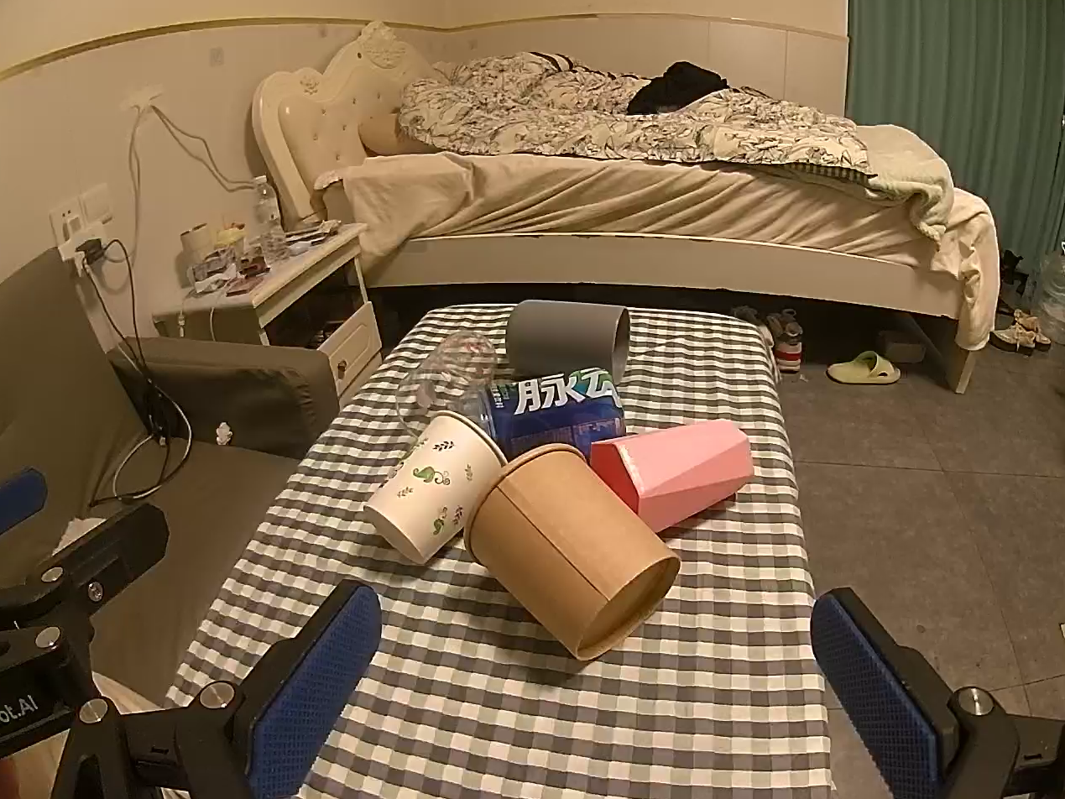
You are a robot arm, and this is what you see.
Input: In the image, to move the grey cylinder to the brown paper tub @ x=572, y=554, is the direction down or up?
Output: down
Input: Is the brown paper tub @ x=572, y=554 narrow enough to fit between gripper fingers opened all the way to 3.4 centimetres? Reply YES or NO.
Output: NO
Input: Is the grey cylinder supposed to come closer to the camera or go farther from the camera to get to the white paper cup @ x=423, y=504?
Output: closer
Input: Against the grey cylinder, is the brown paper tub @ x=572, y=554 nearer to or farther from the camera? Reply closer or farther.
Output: closer
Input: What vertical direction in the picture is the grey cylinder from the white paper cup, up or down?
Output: up
